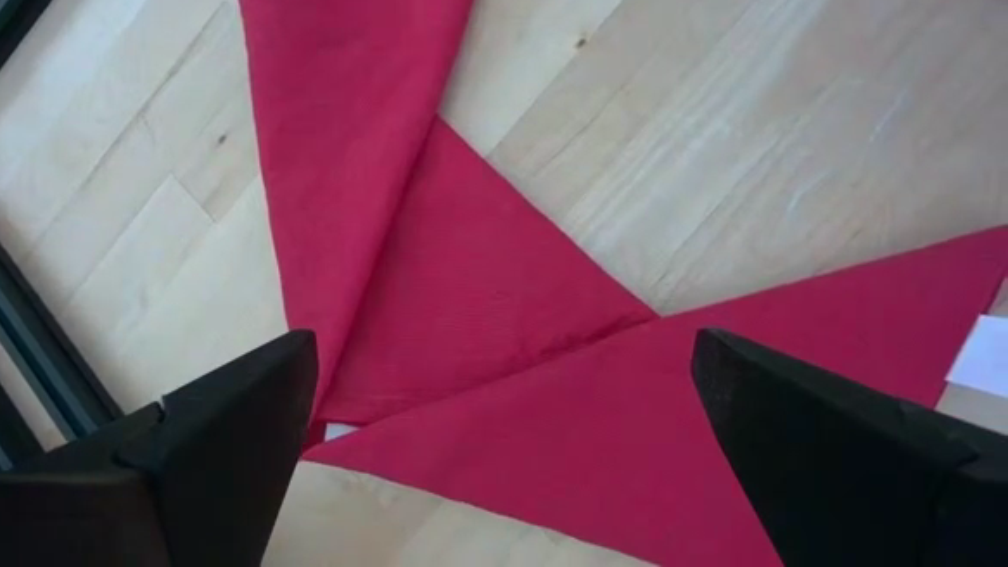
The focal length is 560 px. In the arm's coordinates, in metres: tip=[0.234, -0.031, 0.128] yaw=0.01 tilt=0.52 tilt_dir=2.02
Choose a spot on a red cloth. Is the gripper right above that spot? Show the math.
Red cloth: at (507, 367)
Spot straight below the gripper: (560, 343)
Gap right in the image ≈ -0.023 m
Gap up in the image ≈ -0.011 m
Image right, in the arm's axes = (cos(yaw), sin(yaw)) = (cos(0.01), sin(0.01)) = (1.000, 0.010)
Image up, in the arm's axes = (-sin(yaw), cos(yaw)) = (-0.010, 1.000)
Move = gap right * image right + gap up * image up = -0.023 * (1.000, 0.010) + (-0.011) * (-0.010, 1.000) = (-0.023, -0.011) m
Goal = tip + move = (0.234, -0.031) + (-0.023, -0.011) = (0.211, -0.042) m
Length of the move = sqrt((-0.023)^2 + (-0.011)^2) = 0.025 m
Lined up (within 0.02 m)? 0.025 >= 0.02, so no
